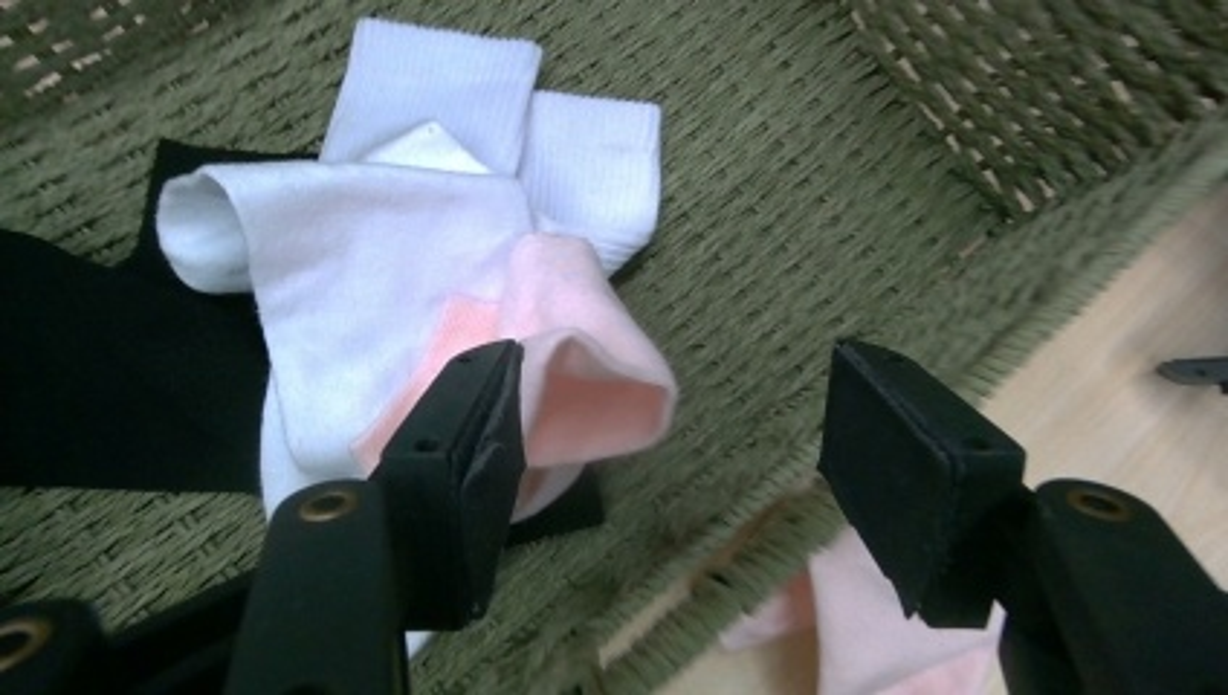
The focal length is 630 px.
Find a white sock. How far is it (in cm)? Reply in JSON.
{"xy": [441, 76], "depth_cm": 23.0}
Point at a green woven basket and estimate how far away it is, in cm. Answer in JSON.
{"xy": [936, 154], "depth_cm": 26.3}
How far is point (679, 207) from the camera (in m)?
0.246
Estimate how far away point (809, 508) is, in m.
0.134
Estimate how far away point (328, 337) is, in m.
0.178
